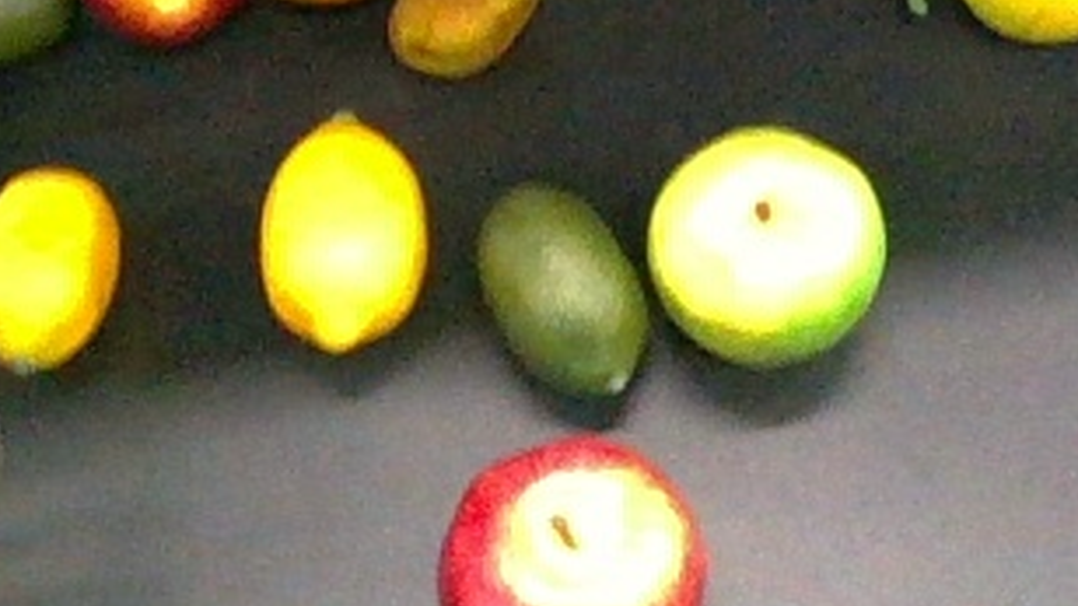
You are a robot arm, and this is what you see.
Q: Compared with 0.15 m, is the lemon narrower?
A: yep
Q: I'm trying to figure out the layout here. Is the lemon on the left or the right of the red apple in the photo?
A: left
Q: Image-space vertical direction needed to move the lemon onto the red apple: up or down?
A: down
